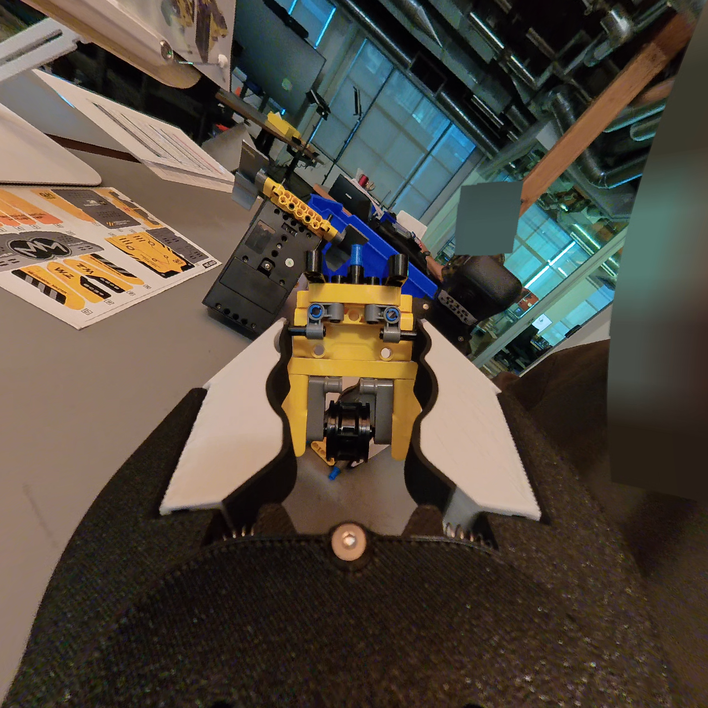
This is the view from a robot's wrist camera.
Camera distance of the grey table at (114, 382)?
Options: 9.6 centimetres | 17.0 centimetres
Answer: 17.0 centimetres
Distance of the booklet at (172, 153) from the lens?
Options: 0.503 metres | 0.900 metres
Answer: 0.503 metres
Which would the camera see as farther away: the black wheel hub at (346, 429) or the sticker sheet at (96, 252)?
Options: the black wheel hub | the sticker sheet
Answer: the sticker sheet
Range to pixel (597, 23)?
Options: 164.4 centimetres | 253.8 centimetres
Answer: 253.8 centimetres
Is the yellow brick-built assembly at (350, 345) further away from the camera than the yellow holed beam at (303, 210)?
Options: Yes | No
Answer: No
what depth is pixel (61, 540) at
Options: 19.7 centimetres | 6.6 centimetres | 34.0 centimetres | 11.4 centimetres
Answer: 11.4 centimetres
